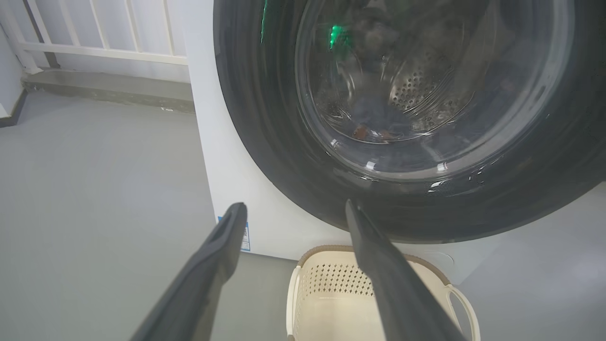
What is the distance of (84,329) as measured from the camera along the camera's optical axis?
385 millimetres

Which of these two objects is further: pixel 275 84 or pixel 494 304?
pixel 494 304

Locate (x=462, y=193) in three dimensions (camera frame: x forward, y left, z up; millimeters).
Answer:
(377, -263, -20)

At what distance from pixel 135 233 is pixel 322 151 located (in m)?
0.50

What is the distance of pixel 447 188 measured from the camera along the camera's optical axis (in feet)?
1.25

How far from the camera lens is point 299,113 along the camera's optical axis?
14.05 inches

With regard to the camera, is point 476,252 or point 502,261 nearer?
point 476,252

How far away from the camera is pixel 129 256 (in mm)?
509

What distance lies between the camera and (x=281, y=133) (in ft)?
1.20

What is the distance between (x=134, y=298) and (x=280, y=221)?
0.32m

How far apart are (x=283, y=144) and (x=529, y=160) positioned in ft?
1.21

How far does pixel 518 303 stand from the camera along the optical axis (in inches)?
23.85

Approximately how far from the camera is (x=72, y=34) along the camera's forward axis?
1028 millimetres

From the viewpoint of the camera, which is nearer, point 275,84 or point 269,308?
point 275,84

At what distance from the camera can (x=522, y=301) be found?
61.3 centimetres

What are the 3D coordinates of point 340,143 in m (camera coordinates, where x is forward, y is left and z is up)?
(0.403, -0.065, 0.067)

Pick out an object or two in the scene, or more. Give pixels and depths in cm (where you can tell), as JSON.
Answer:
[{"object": "white railing", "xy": [95, 51], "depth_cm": 108.6}, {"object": "clothes", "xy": [374, 116]}]

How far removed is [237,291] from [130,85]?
1215 millimetres
